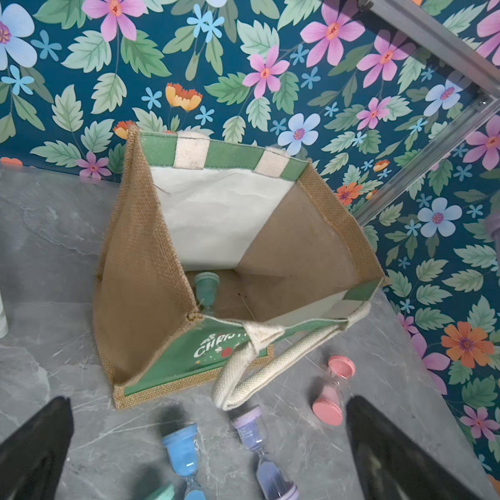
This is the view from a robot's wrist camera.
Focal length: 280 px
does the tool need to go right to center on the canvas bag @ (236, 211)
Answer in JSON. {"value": true}
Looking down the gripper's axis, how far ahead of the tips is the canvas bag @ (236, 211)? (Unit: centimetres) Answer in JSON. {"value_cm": 32.7}
